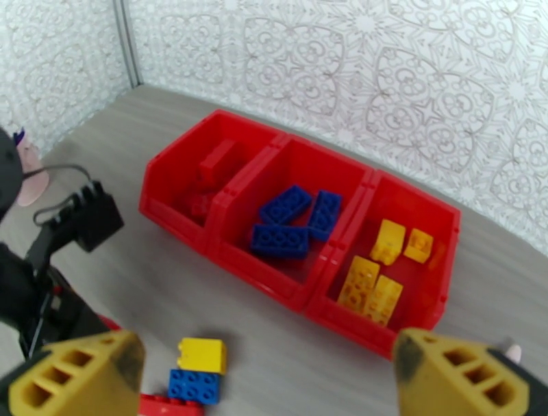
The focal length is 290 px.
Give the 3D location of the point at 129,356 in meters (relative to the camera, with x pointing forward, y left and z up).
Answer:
(0.079, 0.049, -0.051)

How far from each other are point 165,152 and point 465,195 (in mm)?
477

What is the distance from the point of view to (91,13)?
455 mm

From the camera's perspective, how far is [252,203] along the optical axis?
0.331 meters

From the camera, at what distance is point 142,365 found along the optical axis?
0.287ft

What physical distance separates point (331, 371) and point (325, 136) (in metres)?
0.397

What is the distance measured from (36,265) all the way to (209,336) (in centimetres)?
19.1

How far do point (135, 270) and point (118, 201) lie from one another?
13.1cm

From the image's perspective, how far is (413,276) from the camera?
0.315 metres

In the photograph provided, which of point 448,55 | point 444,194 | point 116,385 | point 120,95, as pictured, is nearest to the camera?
point 116,385

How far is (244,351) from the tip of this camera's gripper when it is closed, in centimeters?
20.4

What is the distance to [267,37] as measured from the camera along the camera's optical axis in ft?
1.400

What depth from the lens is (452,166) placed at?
1.289 ft

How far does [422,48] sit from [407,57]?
0.030 metres

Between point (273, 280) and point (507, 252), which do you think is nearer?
point (273, 280)

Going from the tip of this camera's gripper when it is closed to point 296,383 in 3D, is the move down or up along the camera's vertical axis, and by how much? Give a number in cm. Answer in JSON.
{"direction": "down", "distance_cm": 12.4}

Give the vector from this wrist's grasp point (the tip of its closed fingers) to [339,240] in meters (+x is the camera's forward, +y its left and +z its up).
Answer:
(0.170, -0.061, 0.021)

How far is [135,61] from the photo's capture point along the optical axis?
64.2 cm

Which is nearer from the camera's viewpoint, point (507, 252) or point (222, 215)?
point (222, 215)

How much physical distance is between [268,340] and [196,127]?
0.927ft

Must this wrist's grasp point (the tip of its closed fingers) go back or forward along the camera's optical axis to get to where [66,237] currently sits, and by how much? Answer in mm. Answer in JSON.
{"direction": "forward", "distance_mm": 78}

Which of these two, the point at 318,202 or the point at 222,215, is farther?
the point at 318,202

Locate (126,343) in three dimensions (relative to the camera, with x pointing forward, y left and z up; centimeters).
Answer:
(7.9, 4.9, -4.5)

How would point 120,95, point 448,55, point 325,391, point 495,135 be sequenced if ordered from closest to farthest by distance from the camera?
point 325,391
point 448,55
point 495,135
point 120,95

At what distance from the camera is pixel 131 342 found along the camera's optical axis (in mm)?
83

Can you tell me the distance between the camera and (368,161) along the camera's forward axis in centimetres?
44.5

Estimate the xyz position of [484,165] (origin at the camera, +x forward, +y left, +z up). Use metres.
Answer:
(0.351, -0.340, 0.071)
